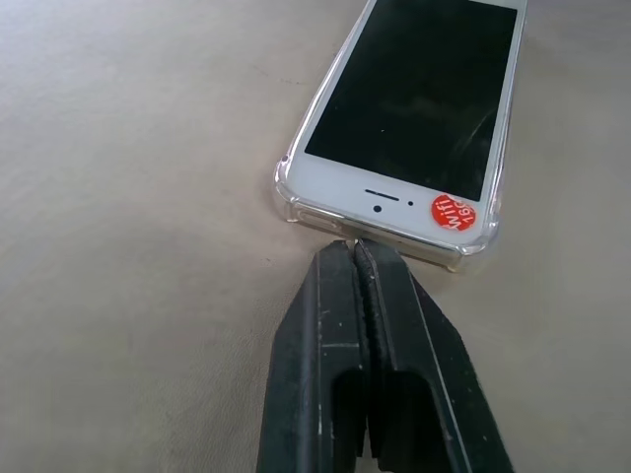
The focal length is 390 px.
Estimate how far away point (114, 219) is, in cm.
11.0
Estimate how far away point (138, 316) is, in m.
0.095
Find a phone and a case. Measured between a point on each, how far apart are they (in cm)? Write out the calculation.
Phone: pixel (392, 162), depth: about 11.5 cm
Case: pixel (458, 258), depth: about 10.2 cm
Difference in the image plane: about 3.2 cm
Depth difference = 11.5 - 10.2 = 1.3 cm
Straight-line distance = sqrt(difference in the image plane^2 + depth difference^2) = sqrt(3.2^2 + 1.3^2) = 3.5 cm
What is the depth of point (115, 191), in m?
0.115
